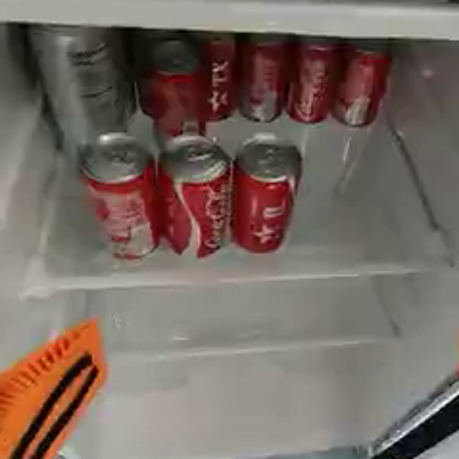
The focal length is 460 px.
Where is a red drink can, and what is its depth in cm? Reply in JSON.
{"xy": [194, 169], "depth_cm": 35.8}
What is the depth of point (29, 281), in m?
0.39
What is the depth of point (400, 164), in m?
0.55
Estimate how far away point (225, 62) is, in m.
0.49
